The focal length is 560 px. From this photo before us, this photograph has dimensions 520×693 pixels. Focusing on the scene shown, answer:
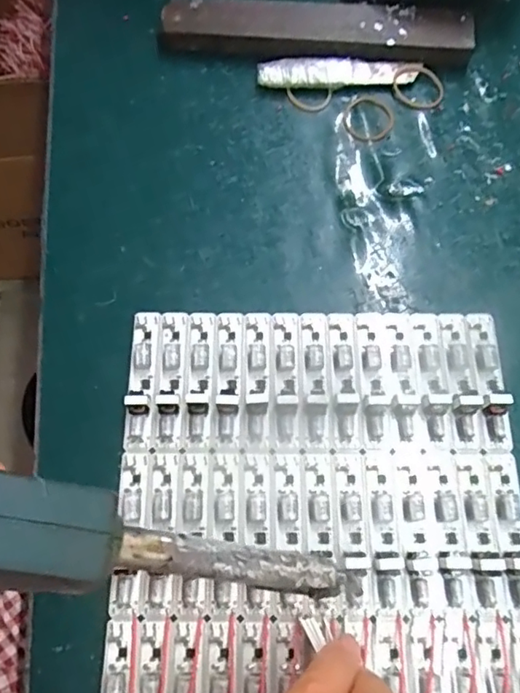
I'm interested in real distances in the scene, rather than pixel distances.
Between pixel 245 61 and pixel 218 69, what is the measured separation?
18 millimetres

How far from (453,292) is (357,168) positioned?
3.69 inches

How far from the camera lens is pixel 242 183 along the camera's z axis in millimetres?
330

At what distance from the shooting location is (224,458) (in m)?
0.276

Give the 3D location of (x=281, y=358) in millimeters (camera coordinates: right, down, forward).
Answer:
(11, 6, 288)

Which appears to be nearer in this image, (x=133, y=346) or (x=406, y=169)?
(x=133, y=346)

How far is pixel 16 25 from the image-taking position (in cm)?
73.7

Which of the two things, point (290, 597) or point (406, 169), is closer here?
point (290, 597)

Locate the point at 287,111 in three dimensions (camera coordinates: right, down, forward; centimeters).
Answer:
(1.7, -14.7, 34.6)

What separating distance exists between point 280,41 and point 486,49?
0.136m

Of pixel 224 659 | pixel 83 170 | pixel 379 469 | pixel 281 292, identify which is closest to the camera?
pixel 224 659

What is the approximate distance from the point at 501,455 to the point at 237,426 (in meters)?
0.131

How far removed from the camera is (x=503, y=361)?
29.2 cm

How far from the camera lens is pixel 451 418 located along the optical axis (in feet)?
0.913

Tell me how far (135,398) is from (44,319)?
3.04 inches

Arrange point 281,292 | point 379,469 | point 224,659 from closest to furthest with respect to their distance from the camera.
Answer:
1. point 224,659
2. point 379,469
3. point 281,292

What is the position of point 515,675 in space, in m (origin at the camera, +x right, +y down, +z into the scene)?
(0.111, 0.143, 0.243)

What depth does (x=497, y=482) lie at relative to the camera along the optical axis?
0.270 metres

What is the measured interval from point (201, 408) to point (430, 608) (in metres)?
0.140

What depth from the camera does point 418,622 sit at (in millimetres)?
250

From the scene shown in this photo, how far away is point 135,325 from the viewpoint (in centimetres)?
29.8

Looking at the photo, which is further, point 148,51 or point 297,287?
point 148,51

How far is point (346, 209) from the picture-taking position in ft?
1.058
